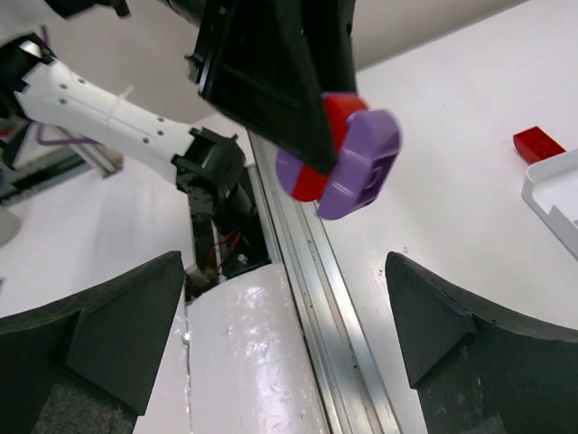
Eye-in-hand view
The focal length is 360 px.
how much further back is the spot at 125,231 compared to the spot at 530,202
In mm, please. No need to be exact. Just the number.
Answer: 208
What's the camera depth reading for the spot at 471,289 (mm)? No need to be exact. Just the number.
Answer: 382
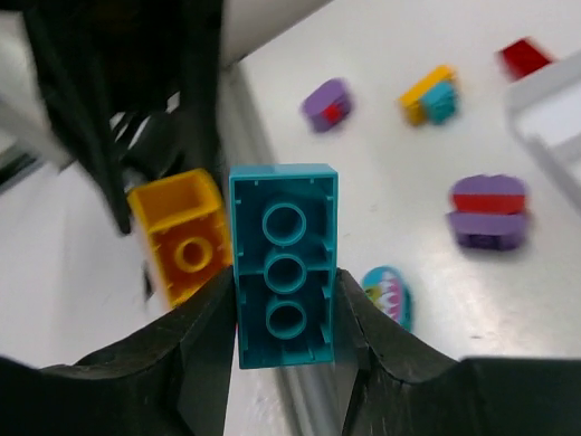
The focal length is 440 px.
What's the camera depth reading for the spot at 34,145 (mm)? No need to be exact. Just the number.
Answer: 771
